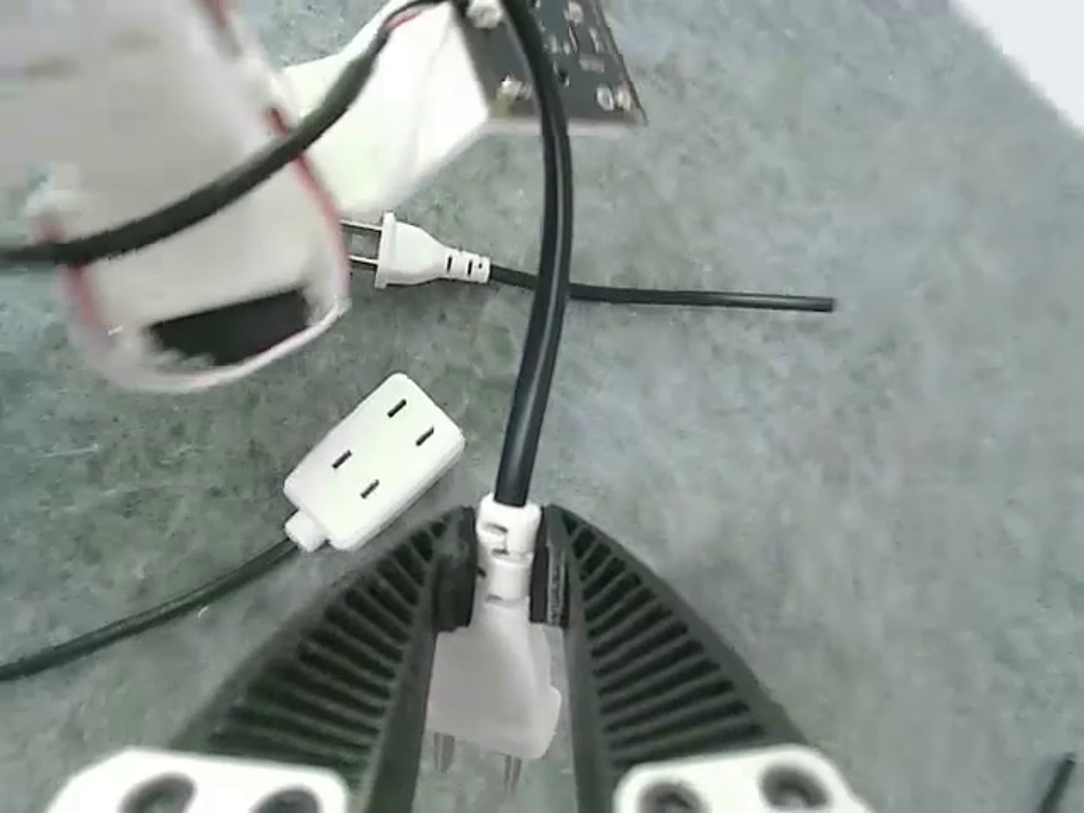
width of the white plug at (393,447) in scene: 3.2 cm
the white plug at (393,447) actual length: 5.8 cm
